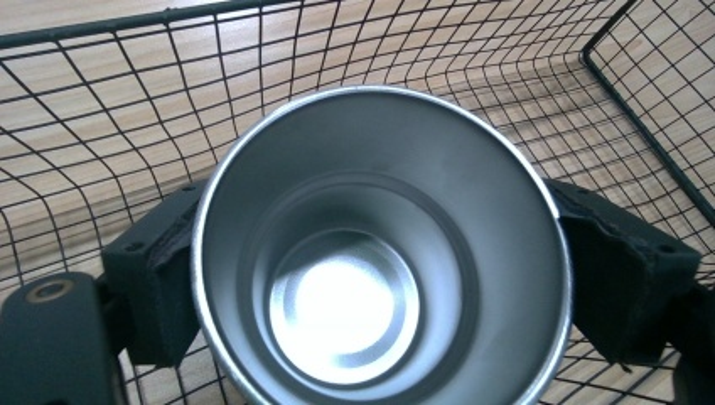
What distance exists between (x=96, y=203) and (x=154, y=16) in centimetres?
9.3

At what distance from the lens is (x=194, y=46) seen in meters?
0.193

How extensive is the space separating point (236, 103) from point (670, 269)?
174mm

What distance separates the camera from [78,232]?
0.477 ft

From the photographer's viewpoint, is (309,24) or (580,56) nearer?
(309,24)

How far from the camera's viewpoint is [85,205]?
15.0cm

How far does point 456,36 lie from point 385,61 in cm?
5.4

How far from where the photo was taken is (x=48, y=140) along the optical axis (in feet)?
0.523

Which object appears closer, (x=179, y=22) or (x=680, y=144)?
(x=179, y=22)

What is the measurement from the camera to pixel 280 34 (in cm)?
20.7

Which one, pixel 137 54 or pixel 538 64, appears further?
pixel 538 64

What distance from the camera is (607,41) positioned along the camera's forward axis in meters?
0.250

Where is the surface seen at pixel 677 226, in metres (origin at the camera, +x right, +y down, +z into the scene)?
(0.173, 0.013, 0.197)

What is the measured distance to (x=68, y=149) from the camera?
15.8cm

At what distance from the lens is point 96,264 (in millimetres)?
141

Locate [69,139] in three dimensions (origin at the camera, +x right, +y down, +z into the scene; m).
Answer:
(-0.128, -0.028, 0.161)

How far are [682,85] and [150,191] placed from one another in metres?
0.330

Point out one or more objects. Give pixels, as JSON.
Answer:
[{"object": "basket", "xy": [102, 108]}]
